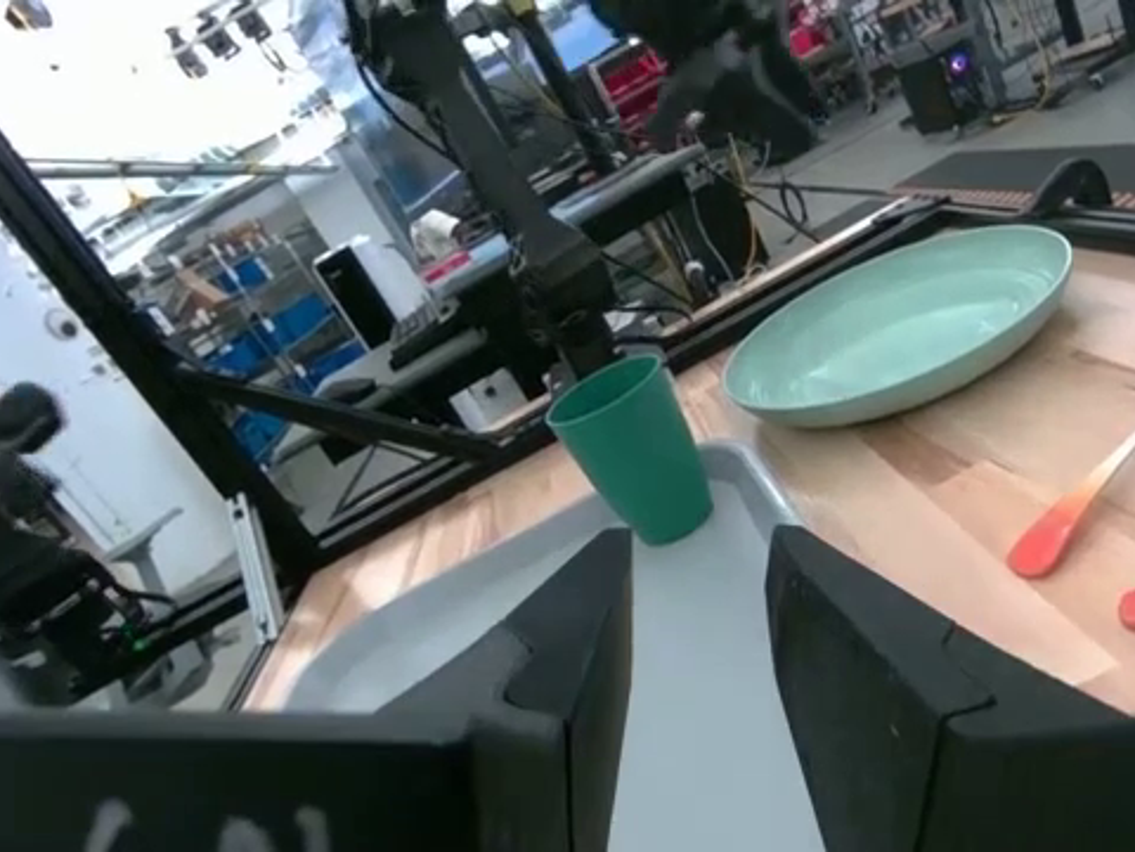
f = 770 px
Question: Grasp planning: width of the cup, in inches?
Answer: Approx. 2.7 inches.

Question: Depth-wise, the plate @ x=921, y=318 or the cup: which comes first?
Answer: The cup.

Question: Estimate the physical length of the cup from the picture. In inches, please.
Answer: Approx. 4.8 inches.

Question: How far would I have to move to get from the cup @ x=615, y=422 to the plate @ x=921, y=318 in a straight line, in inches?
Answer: Approx. 12.2 inches.

